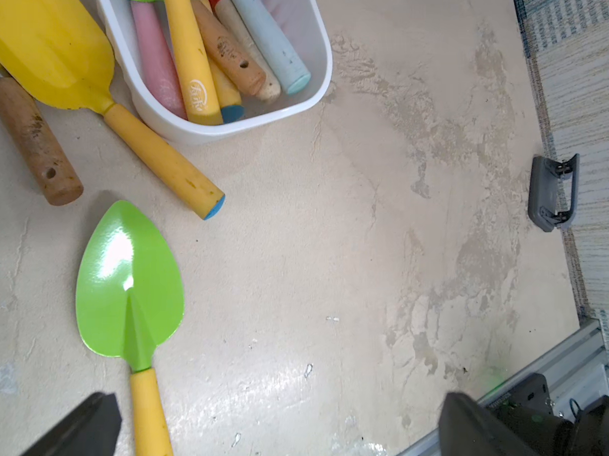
> After rotating the image 360 degrees, is the yellow handle at (162, 163) on the right or left of the wooden handle at (35, 143)?
right
> If the green shovel at (129, 285) slid steadily rightward across the picture while the wooden handle at (35, 143) stayed put, would their side-to-side gap shrink at first?
no
> If the gripper is at the image centre, which way, right or left, must it move in the image to get away from the green shovel at (129, 285)?
right
